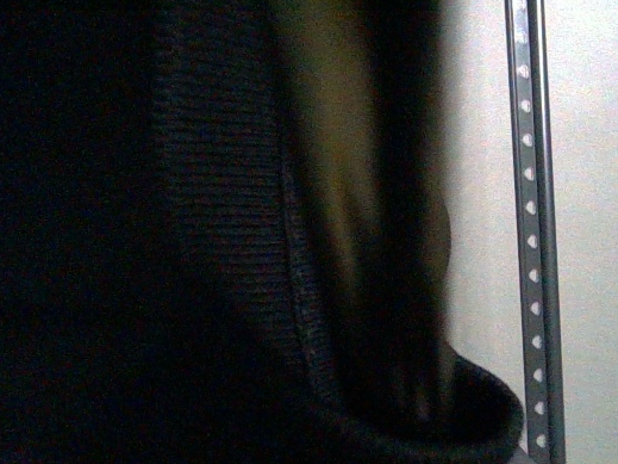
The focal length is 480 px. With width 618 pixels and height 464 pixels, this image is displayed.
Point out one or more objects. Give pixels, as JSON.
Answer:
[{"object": "black fabric", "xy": [89, 246]}]

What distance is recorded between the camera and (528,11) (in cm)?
74.8

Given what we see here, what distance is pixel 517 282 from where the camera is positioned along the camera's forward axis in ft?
2.53

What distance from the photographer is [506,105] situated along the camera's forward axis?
2.603 feet

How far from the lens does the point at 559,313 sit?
0.70m

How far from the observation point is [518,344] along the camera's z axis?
77.0cm

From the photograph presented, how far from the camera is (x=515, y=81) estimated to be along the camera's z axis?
30.39 inches

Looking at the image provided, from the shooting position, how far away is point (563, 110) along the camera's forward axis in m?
0.69
